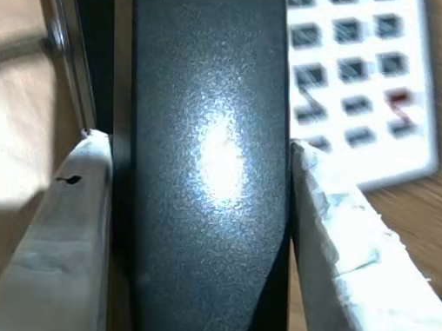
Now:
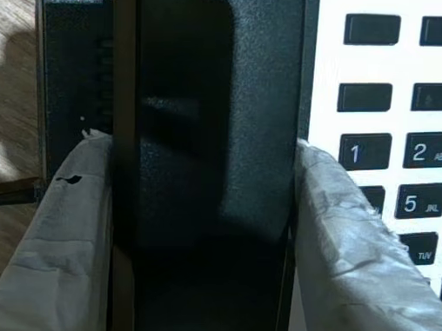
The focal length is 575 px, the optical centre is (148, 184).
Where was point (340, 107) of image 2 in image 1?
out of view
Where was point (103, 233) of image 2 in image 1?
on the gripper
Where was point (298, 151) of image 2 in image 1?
on the gripper
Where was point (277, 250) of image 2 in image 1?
on the gripper
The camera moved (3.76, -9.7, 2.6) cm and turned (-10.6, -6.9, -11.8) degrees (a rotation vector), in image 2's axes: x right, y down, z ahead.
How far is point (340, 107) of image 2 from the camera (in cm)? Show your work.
Same point in image 1: out of view, so can't triangulate
Depth ≈ 14.8 cm
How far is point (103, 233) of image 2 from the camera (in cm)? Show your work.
Same point in image 1: it moves with the camera, so can't triangulate
Depth ≈ 8.7 cm
